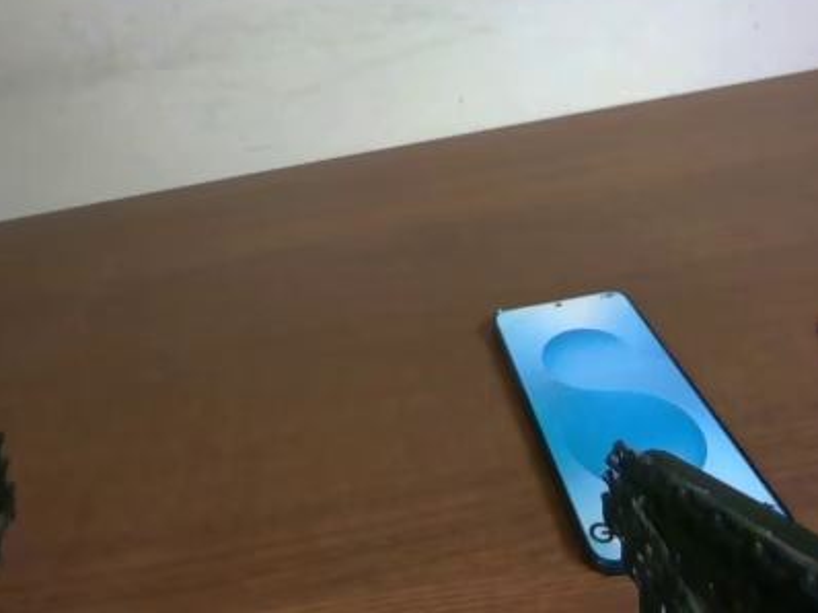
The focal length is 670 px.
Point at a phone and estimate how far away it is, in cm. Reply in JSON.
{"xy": [605, 385], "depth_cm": 31.7}
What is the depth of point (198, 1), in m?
0.556
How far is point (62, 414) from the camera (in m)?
0.385
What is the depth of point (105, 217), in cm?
61.2
